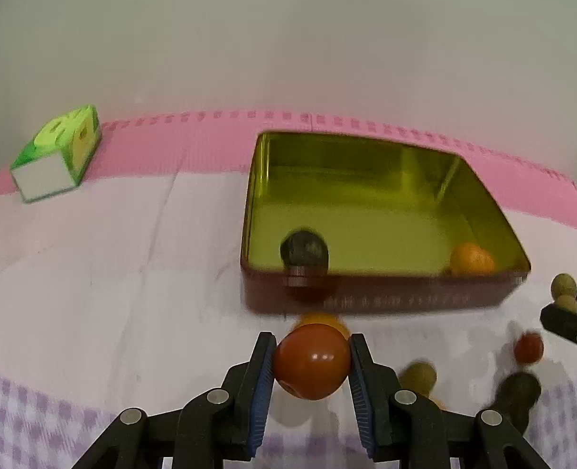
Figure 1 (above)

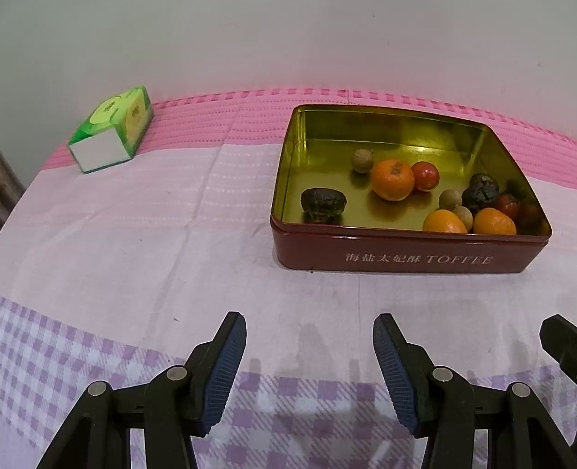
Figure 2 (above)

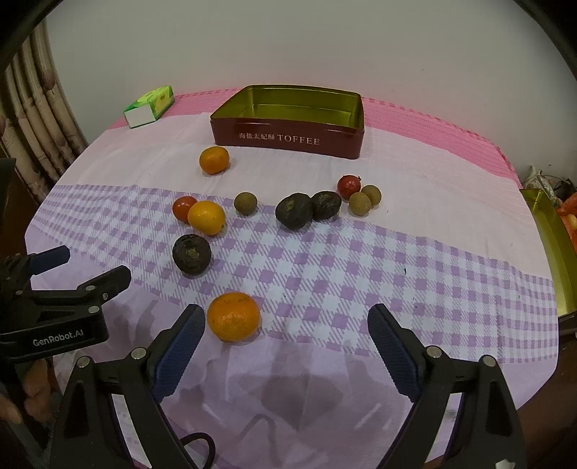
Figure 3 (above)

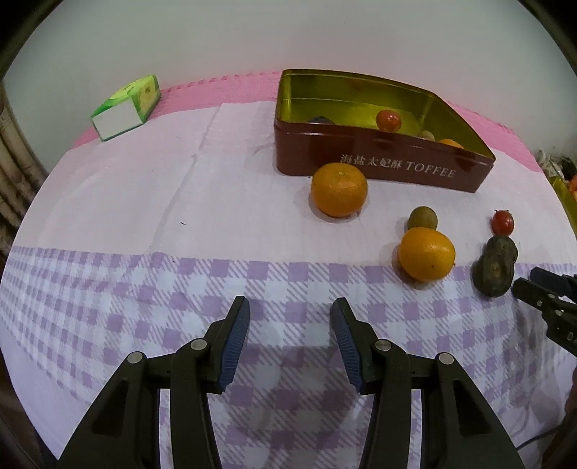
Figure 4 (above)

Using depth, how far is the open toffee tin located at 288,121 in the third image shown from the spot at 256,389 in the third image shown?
It's about 303 millimeters.
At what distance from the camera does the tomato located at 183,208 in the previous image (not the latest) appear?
Roughly 215 millimeters from the viewpoint.
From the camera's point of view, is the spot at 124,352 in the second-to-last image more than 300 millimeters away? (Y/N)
N
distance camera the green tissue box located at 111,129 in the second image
Estimated at 299 millimeters.
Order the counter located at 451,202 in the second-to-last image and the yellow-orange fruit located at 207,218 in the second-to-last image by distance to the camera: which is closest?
The yellow-orange fruit, it seems.
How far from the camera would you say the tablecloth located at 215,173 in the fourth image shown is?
About 185 millimeters from the camera.
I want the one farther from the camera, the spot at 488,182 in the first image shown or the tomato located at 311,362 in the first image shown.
The spot at 488,182 in the first image shown is the more distant one.
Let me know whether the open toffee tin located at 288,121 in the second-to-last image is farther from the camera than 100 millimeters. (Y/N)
Y
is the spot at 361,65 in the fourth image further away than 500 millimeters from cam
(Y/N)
N
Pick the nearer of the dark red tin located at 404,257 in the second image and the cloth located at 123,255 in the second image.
The dark red tin, it seems.
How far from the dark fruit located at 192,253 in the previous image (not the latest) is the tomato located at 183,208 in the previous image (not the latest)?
roughly 60 millimeters
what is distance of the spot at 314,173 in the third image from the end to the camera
It's 283 millimeters away.
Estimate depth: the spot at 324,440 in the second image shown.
About 136 millimeters from the camera.
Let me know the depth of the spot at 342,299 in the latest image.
The camera is 111 millimeters from the spot at 342,299 in the latest image.
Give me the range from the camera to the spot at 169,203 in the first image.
The camera is 268 millimeters from the spot at 169,203 in the first image.
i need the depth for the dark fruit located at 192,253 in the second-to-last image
Close to 186 millimeters.
